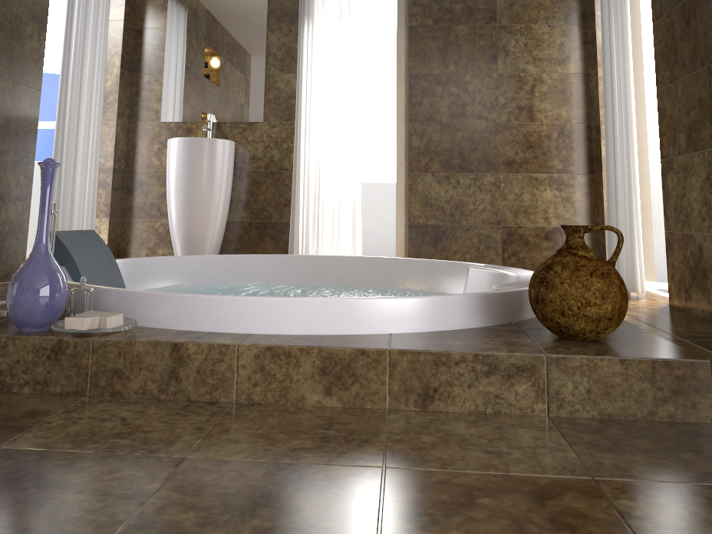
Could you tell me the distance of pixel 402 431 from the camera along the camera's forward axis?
138cm

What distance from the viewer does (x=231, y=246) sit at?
4784mm

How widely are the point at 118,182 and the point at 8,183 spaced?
52.6 inches

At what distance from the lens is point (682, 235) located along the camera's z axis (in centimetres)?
319

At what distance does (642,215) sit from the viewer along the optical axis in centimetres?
432

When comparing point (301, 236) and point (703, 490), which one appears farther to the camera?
point (301, 236)

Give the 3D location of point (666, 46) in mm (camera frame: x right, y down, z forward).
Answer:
(1550, -1078, 3172)

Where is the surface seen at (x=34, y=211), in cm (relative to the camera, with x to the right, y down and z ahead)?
(-222, -37, 457)

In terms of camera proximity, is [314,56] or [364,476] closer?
[364,476]

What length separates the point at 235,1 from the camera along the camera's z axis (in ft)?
15.2

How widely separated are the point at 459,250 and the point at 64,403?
3.46 m

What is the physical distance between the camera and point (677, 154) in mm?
3168

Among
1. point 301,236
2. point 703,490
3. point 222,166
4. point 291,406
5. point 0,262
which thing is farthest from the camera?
point 301,236

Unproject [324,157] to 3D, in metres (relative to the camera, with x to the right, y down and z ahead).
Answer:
(-0.22, -0.76, 4.65)

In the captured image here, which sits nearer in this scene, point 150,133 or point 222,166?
point 222,166

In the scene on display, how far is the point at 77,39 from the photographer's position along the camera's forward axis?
380 centimetres

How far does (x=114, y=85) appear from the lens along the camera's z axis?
4.56 metres

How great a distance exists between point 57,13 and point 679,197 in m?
4.18

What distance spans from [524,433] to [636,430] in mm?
231

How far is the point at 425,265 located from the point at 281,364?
1.74m

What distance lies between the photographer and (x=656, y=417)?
4.89 feet

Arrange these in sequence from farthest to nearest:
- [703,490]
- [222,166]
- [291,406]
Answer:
[222,166]
[291,406]
[703,490]

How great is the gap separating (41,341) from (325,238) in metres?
3.18
